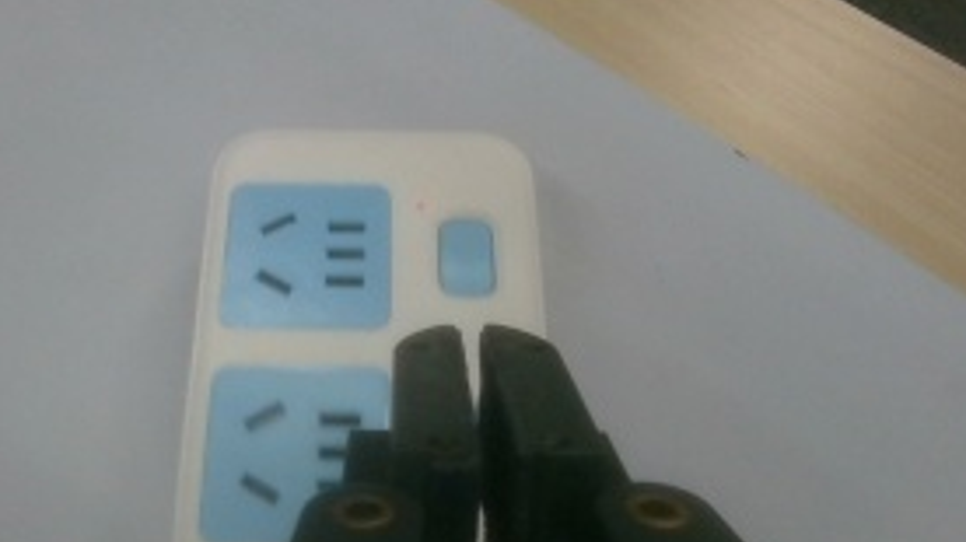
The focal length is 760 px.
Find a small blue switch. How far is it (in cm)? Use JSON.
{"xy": [460, 260], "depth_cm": 16.0}
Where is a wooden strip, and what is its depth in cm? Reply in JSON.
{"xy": [796, 78], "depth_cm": 25.1}
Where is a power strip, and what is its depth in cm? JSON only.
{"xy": [299, 253], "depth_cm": 15.9}
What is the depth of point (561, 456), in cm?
7.4
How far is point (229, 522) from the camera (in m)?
0.14
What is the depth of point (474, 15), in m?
0.23
